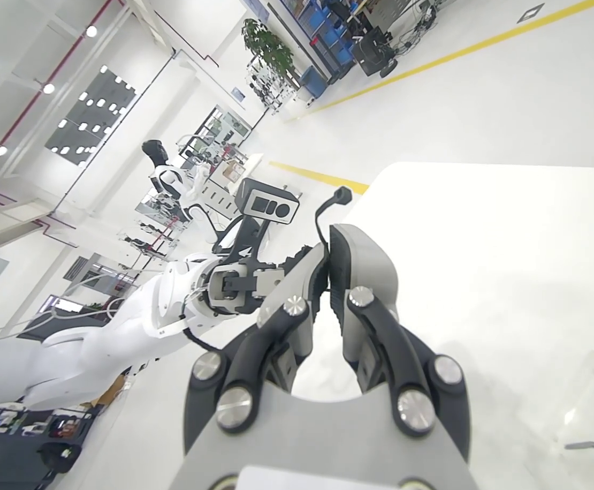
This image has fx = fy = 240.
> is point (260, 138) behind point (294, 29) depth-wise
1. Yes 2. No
1
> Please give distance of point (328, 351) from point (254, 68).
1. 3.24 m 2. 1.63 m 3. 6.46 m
3
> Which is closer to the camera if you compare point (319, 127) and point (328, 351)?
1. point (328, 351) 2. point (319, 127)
1
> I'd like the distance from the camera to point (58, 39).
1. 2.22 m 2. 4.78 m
2
